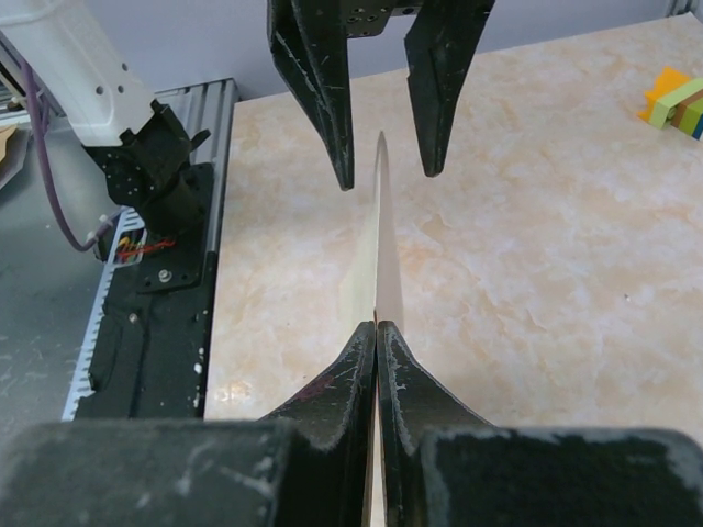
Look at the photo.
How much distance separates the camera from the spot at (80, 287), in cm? 54.9cm
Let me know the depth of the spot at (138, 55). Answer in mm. 737mm
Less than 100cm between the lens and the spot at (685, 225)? yep
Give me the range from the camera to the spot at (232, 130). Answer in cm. 69.3cm
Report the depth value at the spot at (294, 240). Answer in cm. 53.9cm
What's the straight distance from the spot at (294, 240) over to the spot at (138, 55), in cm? 43.2cm
